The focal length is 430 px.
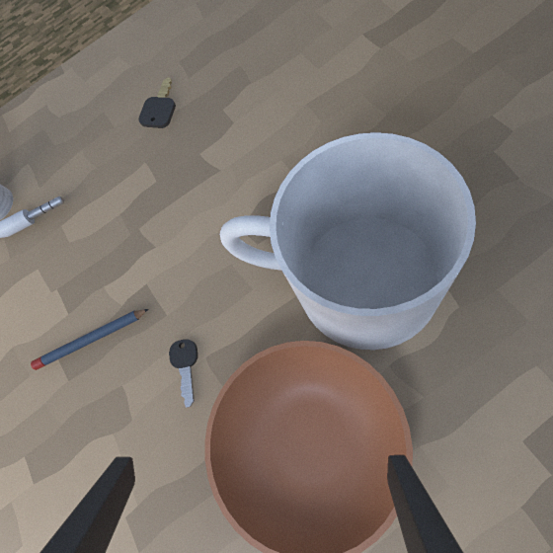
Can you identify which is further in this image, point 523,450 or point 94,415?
point 94,415

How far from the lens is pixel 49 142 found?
36.5cm

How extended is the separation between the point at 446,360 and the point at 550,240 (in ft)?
0.318

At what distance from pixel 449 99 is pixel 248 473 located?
0.914 feet

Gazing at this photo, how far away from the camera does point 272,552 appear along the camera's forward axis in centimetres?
20.7

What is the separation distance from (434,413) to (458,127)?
0.189 m

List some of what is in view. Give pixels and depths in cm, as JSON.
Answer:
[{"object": "key", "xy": [184, 366], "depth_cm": 27.5}, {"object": "bowl", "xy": [305, 449], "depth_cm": 24.4}, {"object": "mug", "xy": [365, 236], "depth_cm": 27.8}, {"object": "plug", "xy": [26, 217], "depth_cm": 33.1}, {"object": "pen", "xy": [87, 339], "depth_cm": 29.1}]

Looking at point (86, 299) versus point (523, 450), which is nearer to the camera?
point (523, 450)

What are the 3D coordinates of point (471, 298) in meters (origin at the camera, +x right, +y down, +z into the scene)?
(0.116, 0.013, 0.256)

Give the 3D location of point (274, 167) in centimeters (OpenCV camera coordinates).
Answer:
(-0.2, -7.9, 31.3)

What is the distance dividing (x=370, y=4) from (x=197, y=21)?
0.148 meters

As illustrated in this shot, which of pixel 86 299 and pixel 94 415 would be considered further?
pixel 86 299

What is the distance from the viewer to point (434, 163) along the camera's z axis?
0.197m

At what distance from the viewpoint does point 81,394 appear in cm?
28.7

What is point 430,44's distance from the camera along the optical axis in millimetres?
320

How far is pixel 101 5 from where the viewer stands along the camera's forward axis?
1.780 metres

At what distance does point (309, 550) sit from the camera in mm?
209

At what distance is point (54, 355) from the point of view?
0.292 m
